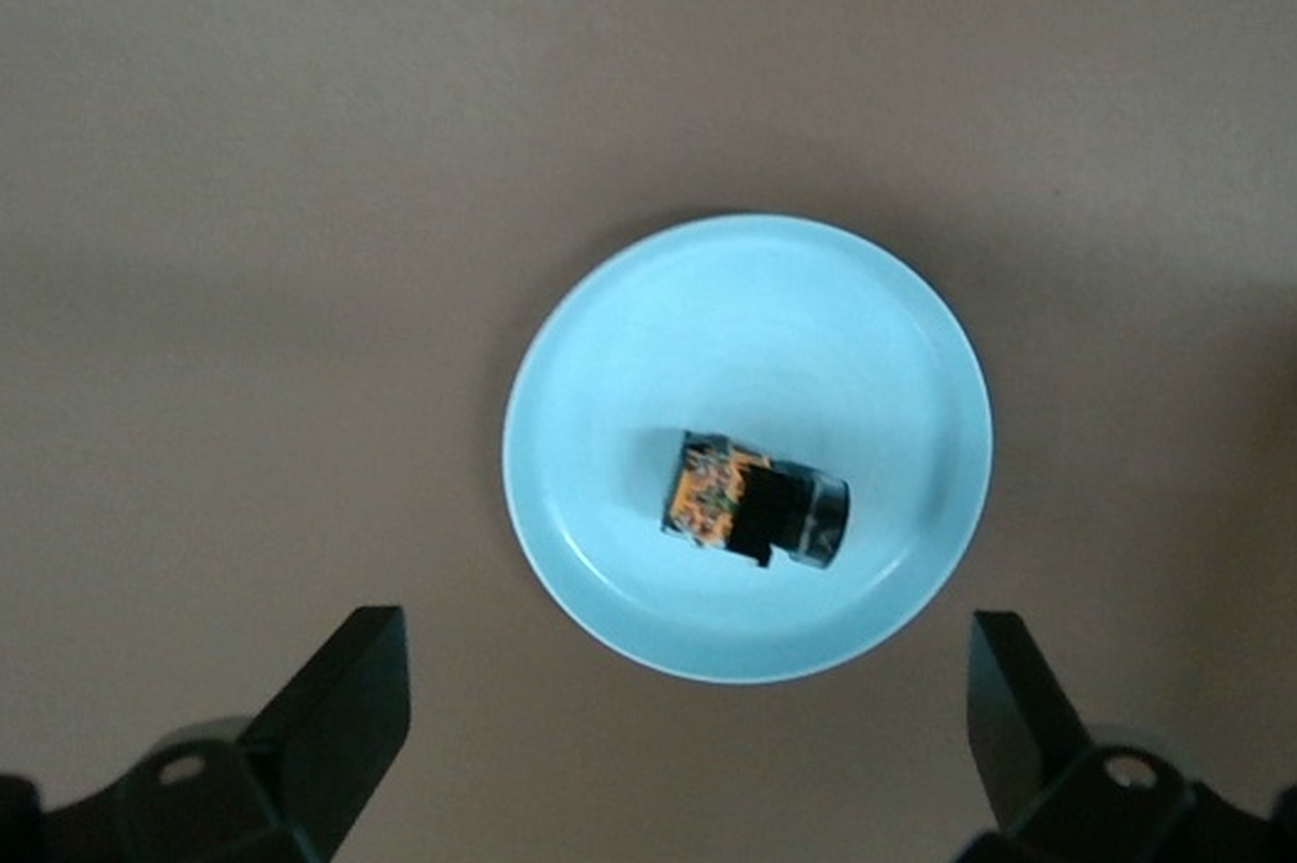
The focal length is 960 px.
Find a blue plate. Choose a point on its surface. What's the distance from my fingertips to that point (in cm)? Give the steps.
Where the fingertips would meet: at (687, 662), depth ≈ 16.4 cm
Blue plate: at (780, 334), depth ≈ 37.1 cm
Forward = object depth - fingertip depth = 37.1 - 16.4 = 20.7 cm
Right of the fingertips ≈ 2.3 cm
Down from the fingertips ≈ -5.0 cm
Distance = √(forward² + right² + down²) = √(20.7² + 2.3² + (-5.0)²) = 21.4 cm
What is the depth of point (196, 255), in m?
0.345
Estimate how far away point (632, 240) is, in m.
0.362
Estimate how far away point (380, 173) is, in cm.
34.7
